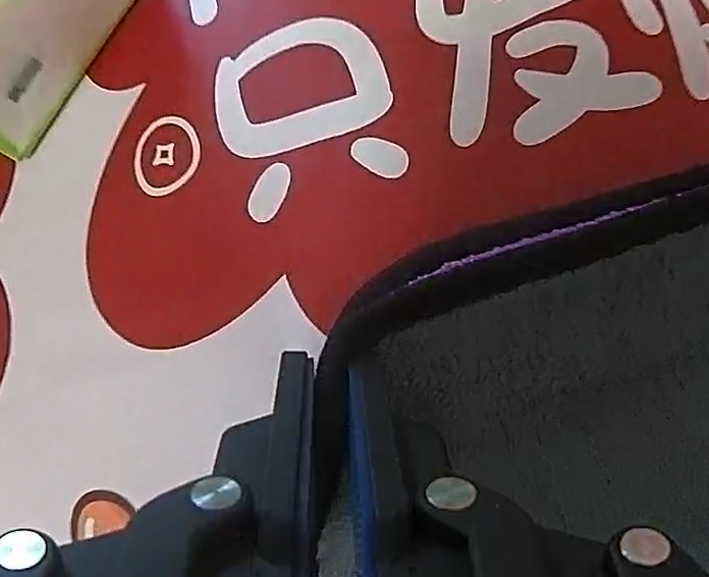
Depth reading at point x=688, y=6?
0.17 m.

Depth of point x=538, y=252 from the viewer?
0.15 m.

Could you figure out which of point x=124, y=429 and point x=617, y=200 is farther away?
Point x=124, y=429.

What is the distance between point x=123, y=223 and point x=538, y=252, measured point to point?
0.13 m.

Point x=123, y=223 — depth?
0.20 m.

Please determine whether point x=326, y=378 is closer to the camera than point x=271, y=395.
Yes.

